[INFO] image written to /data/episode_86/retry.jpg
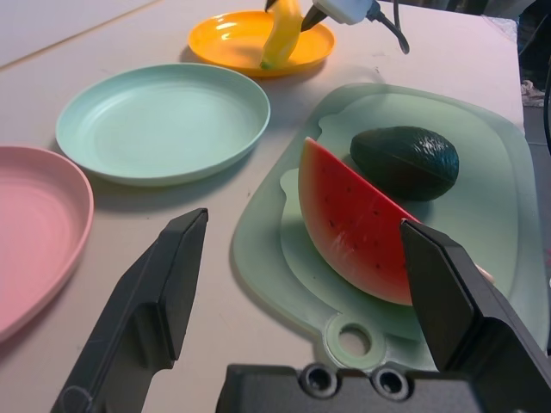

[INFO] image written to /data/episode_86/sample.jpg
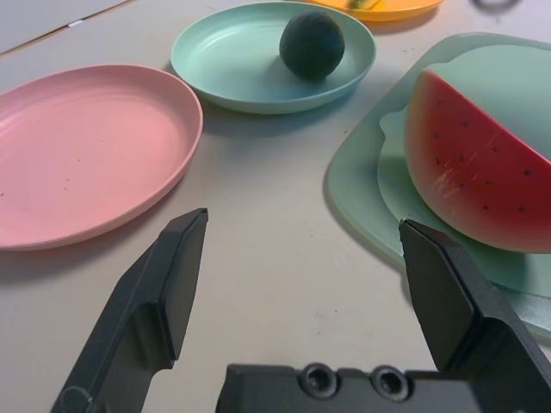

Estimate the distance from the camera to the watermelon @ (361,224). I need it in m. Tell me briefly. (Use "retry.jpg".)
Roughly 0.194 metres.
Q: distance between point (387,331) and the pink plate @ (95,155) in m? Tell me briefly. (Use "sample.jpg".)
~0.237 metres
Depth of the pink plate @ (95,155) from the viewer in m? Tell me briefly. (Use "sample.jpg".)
It's roughly 0.259 metres from the lens.
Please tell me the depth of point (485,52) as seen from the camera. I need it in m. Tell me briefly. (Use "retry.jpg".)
Its depth is about 0.482 metres.
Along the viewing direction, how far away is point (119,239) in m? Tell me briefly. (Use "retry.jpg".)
Its depth is about 0.239 metres.
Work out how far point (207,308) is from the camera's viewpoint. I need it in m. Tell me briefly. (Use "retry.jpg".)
0.205 metres, roughly.
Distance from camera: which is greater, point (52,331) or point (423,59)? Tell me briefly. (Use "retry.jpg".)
Farther: point (423,59)
